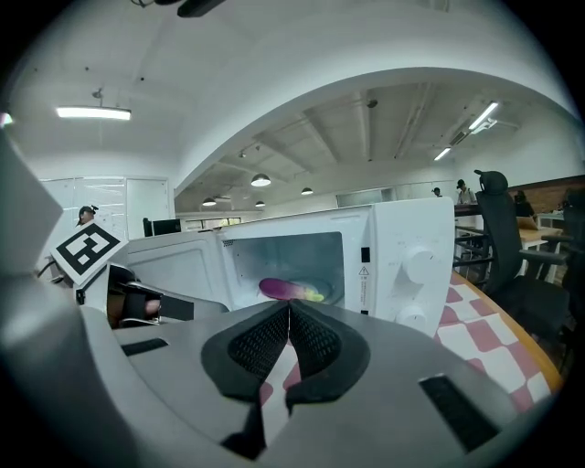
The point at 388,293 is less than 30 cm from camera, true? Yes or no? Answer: yes
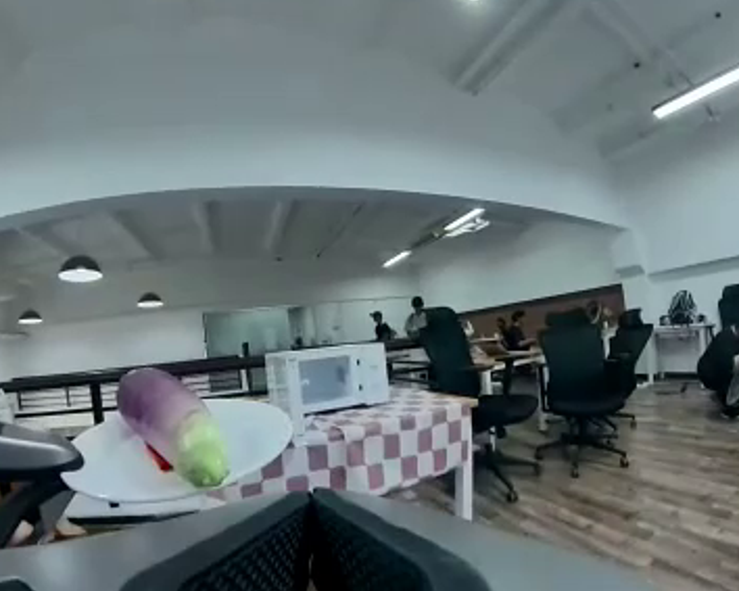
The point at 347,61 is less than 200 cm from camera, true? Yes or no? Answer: no
